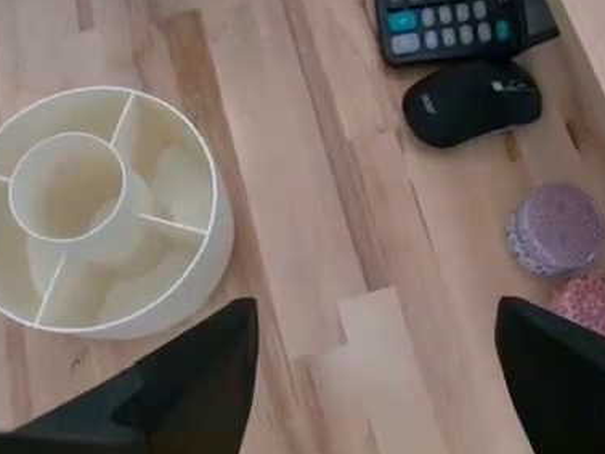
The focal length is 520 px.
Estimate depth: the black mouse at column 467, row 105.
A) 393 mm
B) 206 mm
A)
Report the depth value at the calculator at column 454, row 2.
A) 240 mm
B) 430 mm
B)
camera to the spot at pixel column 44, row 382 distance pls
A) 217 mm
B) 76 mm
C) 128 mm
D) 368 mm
D)
